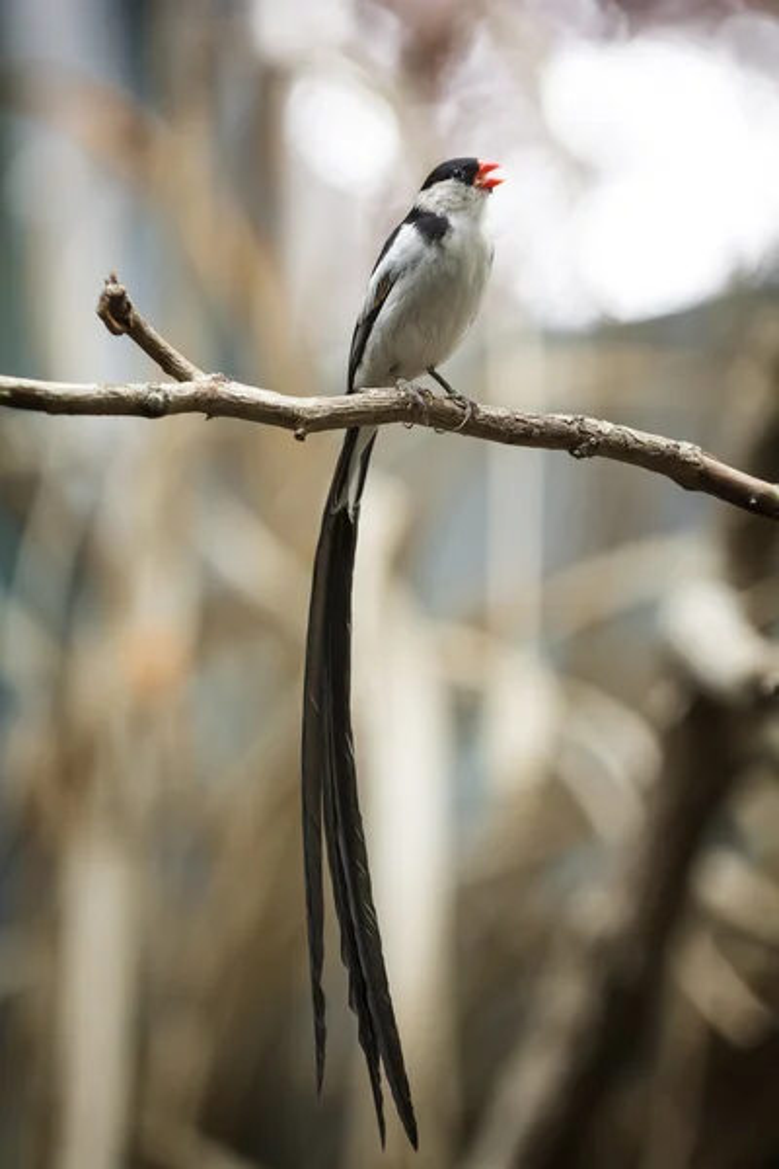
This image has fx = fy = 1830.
**What would a ruler say the bird at column 380, row 353 is, lengthwise? Reply in plain English.**
I make the bird at column 380, row 353 about 29.5 cm.

**Estimate depth: the bird at column 380, row 353. Reply in plain English.**
Roughly 60.6 cm.

